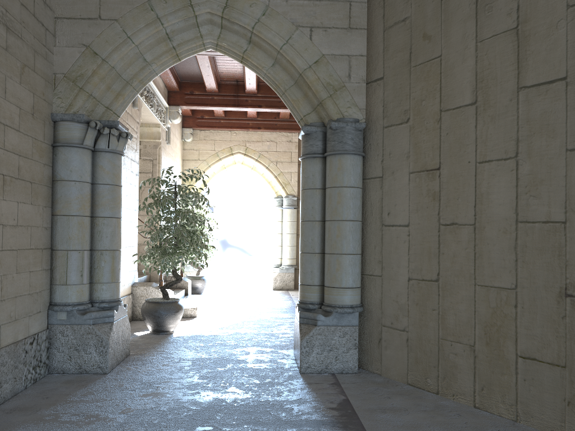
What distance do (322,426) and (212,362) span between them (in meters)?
1.45

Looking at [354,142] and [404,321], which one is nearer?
[404,321]

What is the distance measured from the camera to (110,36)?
3.36 meters

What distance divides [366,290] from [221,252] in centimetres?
776

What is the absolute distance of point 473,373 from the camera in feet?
9.07

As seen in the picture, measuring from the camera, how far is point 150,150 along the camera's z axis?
279 inches

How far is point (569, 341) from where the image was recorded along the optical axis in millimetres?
2320

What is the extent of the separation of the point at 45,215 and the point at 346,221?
199 centimetres

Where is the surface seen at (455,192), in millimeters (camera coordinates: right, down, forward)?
(973, -270, 2888)

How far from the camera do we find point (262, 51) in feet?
11.7

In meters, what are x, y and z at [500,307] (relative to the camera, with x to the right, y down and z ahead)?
(1.12, 0.36, 2.63)

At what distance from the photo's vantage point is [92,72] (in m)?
3.36

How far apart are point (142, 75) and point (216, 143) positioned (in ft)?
18.7

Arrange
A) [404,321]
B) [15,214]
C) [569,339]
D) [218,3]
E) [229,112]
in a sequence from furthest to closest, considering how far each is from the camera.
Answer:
1. [229,112]
2. [218,3]
3. [404,321]
4. [15,214]
5. [569,339]

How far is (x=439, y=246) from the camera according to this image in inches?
117

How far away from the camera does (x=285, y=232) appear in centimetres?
924

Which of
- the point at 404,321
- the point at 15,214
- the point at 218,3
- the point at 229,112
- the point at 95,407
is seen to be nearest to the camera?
the point at 95,407

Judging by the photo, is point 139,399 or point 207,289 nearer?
point 139,399

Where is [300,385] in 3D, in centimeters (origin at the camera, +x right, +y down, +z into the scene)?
(8, 92, 312)

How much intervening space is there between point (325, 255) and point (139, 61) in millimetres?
1902

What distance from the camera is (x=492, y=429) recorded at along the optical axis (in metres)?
2.43

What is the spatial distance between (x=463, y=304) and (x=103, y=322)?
7.66ft

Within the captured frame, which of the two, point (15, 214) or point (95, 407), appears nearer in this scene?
point (95, 407)
